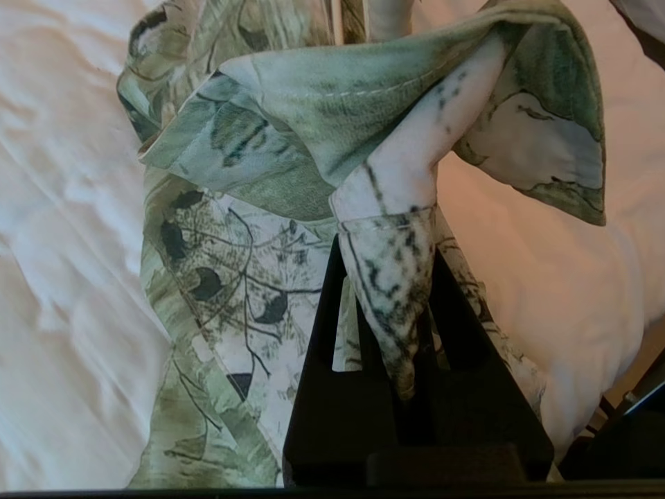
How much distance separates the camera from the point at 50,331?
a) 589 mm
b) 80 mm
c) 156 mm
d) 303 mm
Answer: d
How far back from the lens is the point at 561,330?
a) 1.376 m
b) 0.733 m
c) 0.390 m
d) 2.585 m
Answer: c
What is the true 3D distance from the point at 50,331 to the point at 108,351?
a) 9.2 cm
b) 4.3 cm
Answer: b
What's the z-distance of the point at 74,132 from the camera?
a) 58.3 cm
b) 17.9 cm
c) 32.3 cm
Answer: c
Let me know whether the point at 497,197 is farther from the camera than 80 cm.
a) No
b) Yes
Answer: a
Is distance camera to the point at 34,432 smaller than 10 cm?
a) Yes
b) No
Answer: b
